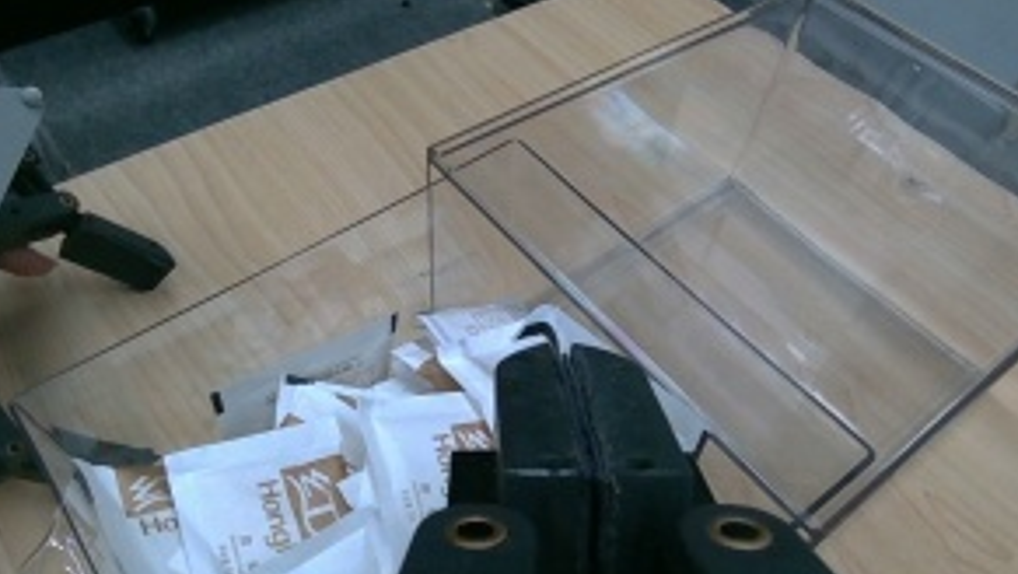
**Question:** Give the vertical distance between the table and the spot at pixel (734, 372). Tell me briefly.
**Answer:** The spot at pixel (734, 372) is 10.3 cm above the table.

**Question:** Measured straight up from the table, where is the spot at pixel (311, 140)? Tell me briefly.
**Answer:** Relative to the table, the height of the spot at pixel (311, 140) is 0.0 cm.

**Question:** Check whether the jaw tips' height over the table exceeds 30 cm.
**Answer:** No.

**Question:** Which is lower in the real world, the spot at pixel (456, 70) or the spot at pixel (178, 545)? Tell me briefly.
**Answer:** The one that's lower is the spot at pixel (456, 70).

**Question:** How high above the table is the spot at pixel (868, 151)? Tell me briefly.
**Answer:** Relative to the table, the height of the spot at pixel (868, 151) is 5.7 cm.

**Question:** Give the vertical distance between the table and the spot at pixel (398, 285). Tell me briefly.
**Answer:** Measured up from the table, the spot at pixel (398, 285) is at 5.2 cm.

